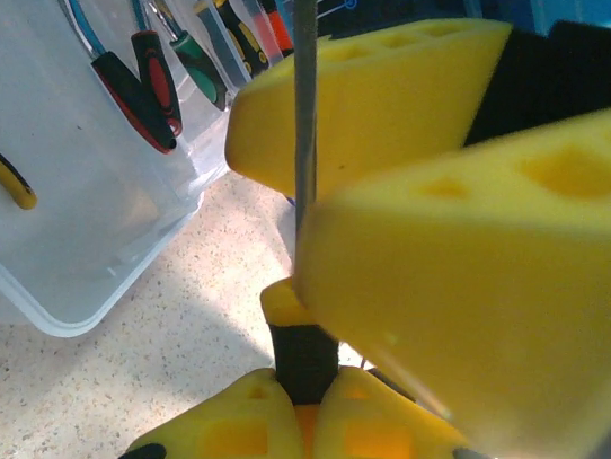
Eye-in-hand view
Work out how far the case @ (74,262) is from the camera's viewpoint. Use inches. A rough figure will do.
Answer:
~12 in.
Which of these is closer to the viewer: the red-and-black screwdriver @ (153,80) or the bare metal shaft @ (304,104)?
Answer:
The bare metal shaft.
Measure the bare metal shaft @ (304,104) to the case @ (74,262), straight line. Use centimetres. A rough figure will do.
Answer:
~29 cm.
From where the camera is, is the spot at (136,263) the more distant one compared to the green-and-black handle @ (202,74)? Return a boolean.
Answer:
False
